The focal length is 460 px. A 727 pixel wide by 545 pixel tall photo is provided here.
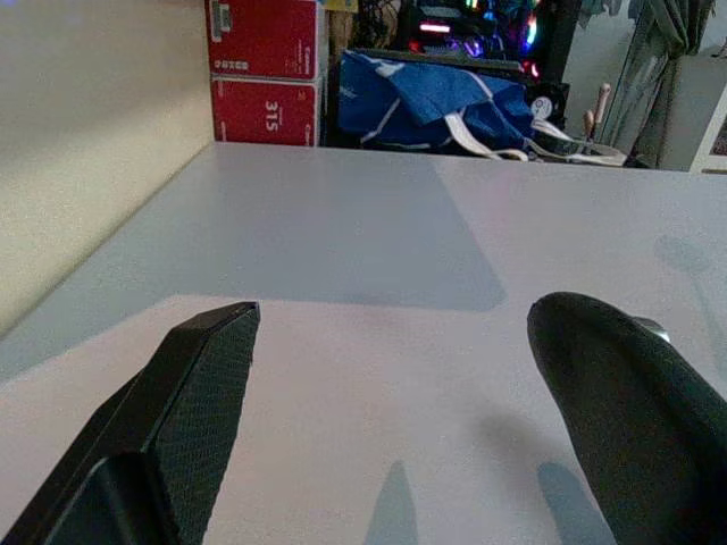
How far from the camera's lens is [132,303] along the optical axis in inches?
12.56

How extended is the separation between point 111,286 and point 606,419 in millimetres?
343

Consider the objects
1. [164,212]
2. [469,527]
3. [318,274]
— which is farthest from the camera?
[164,212]

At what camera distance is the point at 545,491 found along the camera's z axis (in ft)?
0.703

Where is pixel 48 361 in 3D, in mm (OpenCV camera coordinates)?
(-181, 50, 264)

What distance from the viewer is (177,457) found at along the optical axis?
0.212 ft

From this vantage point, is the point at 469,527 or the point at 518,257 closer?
the point at 469,527

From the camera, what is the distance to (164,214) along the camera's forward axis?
0.457 meters

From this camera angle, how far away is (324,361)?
28.1cm

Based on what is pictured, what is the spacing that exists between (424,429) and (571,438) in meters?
0.160

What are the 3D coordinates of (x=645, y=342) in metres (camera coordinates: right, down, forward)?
(0.043, 0.011, 0.074)

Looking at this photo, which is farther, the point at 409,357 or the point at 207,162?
the point at 207,162

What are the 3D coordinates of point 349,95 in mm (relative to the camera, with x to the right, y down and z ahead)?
(-34, -306, 808)

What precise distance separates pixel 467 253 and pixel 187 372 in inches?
14.91

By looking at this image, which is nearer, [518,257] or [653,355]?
[653,355]

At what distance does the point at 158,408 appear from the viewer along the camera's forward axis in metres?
0.064

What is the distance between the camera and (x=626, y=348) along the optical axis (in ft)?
0.243

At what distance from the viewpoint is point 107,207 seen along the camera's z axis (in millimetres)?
412

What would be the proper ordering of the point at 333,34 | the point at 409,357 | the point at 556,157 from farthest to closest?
the point at 333,34 > the point at 556,157 > the point at 409,357

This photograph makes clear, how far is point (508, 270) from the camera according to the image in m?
0.404

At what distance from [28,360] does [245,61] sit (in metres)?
0.536

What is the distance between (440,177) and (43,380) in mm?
508

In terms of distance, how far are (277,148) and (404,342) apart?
1.582 ft
